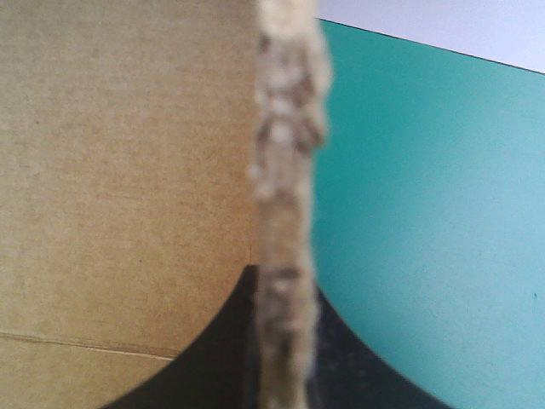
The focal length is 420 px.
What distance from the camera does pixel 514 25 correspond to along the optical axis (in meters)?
0.442

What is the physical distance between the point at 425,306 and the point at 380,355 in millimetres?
57

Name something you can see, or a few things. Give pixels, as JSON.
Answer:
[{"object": "box", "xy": [129, 170]}]

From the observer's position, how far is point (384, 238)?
39.9cm

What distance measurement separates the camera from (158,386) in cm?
6.4

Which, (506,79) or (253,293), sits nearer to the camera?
(253,293)

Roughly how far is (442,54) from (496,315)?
283 millimetres

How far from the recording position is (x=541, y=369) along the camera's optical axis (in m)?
0.315

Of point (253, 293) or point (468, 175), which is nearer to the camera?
point (253, 293)

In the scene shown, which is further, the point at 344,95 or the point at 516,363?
the point at 344,95

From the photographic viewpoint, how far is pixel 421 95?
45.6cm

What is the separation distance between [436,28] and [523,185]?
7.85 inches

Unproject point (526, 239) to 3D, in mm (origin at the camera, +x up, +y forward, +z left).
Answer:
(-47, 359, -216)

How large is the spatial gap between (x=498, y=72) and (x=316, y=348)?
45.1 centimetres

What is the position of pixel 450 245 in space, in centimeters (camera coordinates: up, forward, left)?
(-5.4, 37.7, -15.9)

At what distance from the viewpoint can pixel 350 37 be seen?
52.1 cm

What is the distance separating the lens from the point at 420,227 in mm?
393

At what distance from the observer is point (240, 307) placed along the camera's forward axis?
9.3 cm
